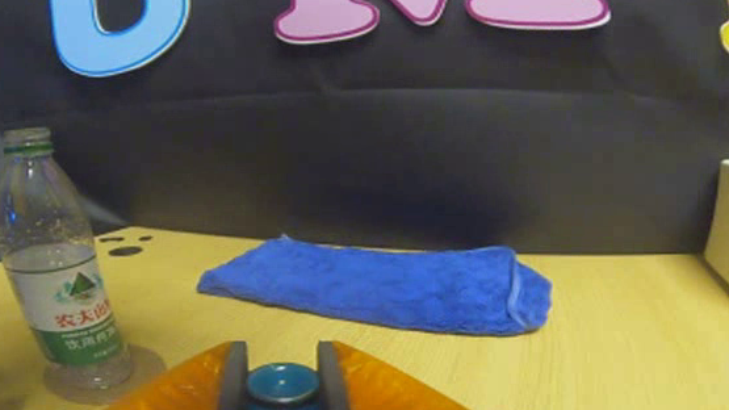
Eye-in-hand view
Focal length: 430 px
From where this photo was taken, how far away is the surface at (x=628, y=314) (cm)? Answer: 33.8 cm
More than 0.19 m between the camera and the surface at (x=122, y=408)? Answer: no
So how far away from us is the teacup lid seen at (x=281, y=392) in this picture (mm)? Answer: 115 mm
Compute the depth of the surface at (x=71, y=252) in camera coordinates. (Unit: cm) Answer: 20.3 cm
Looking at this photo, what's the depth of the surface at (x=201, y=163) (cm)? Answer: 59.7 cm
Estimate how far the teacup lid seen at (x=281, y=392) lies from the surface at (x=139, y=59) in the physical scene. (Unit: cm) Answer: 60.5 cm
